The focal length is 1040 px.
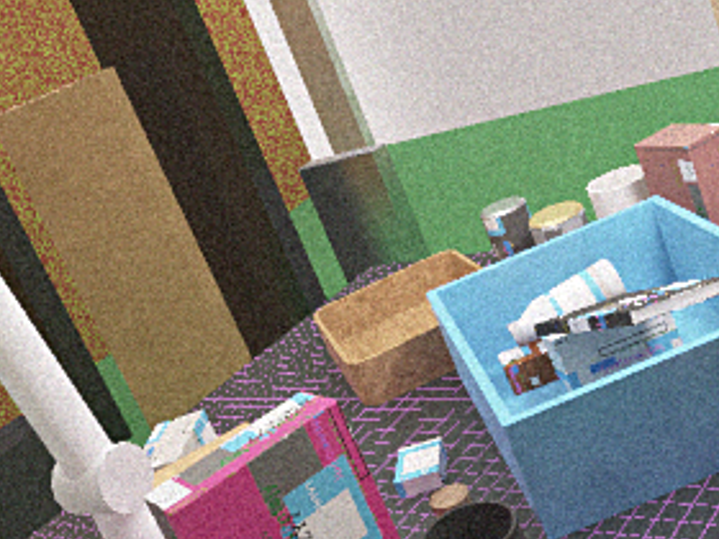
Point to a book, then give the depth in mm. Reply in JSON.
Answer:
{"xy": [640, 309], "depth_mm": 908}

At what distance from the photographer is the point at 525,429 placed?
0.88 m

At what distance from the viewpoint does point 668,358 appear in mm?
876

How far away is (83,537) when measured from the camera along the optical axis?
1.29 metres

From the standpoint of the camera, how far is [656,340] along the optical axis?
1.08m

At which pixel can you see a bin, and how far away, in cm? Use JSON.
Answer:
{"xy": [391, 322], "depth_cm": 156.5}

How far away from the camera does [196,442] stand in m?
1.27

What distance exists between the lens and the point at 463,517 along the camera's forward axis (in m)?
0.86

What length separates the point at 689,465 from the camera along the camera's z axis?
90.4 centimetres
